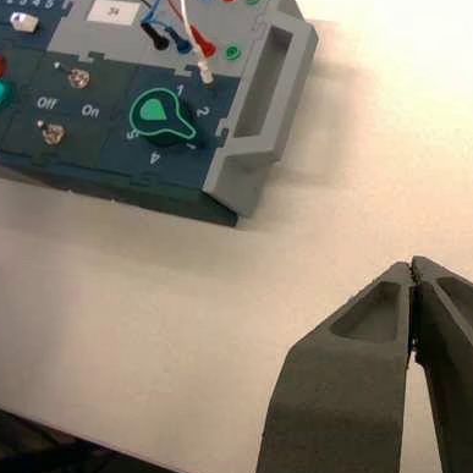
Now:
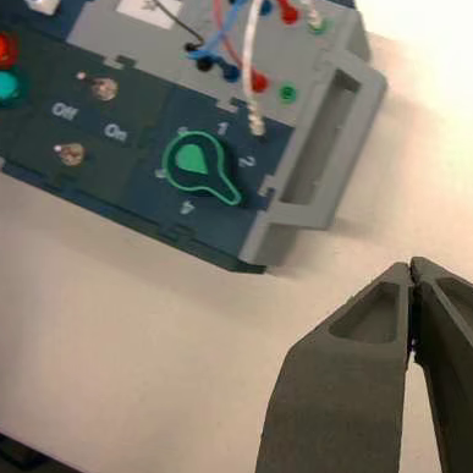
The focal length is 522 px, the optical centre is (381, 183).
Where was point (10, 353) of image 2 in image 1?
[46, 343]
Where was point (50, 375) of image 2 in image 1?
[84, 359]
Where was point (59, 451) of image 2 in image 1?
[93, 431]
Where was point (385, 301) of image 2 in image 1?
on the gripper
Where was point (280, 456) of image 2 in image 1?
on the gripper
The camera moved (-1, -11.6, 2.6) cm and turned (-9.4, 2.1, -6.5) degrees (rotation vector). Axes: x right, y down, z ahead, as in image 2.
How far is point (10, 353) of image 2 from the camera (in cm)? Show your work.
Same point in image 1: (46, 343)
Lens distortion: too large to triangulate
Depth by eye ≈ 44.9 cm
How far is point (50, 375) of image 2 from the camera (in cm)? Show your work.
Same point in image 1: (84, 359)
Lens distortion: small
Without the rotation = (84, 359) rotated by (9.4, -2.1, 6.5) degrees = (56, 236)
Disparity in y = 236 - 375 = -139 px
Pixels from centre = 236 - 183 = 53 px
Depth = (focal length · move down - pixels from centre · move ahead) / disparity = (522 · (-11.6) - 53 · 2.6) / (-139) = (-6055.2 - 137.8) / (-139) = -6193 / (-139) = 44.6 cm
